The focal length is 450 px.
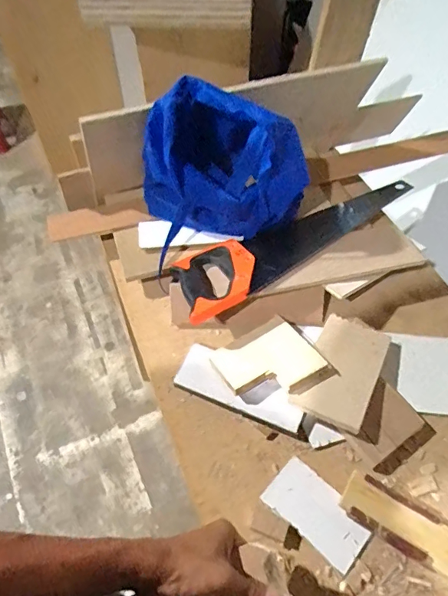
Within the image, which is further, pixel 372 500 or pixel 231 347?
pixel 231 347

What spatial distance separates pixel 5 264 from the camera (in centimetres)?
173.7

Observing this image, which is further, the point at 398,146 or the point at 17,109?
the point at 17,109

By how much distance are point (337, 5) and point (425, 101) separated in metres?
0.542

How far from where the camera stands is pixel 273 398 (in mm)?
628

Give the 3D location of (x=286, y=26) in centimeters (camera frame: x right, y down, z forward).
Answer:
(29.8, -129.7, 213.7)

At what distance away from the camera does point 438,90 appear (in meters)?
1.110

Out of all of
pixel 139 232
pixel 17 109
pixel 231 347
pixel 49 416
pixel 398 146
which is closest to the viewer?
pixel 231 347

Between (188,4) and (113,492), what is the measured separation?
135.0 cm

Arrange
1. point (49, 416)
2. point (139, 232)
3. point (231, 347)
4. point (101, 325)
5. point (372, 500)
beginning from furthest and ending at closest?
1. point (101, 325)
2. point (49, 416)
3. point (139, 232)
4. point (231, 347)
5. point (372, 500)

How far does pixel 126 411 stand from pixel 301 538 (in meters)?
0.991

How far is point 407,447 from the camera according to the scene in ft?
2.024

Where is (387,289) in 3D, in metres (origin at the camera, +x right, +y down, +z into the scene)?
(0.280, -0.014, 0.771)

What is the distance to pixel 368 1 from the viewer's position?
73.0 cm

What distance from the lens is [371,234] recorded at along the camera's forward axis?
0.753 meters

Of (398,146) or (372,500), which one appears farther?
(398,146)

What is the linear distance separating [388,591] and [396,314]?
0.395 metres

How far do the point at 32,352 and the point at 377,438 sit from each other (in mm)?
1321

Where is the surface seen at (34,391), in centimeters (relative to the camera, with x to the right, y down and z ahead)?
(-62.8, 31.2, 148.8)

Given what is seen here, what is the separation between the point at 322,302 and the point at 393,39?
2.827ft

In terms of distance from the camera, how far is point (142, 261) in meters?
0.732

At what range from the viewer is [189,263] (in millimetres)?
683

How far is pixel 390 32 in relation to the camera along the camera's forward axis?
116.6cm
